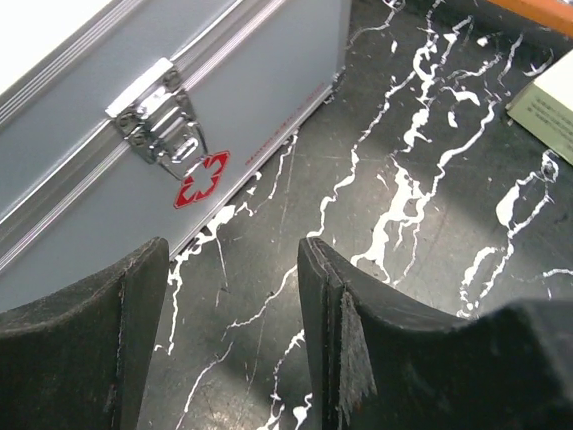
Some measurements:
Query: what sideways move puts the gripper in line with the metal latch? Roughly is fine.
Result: left: 3 centimetres
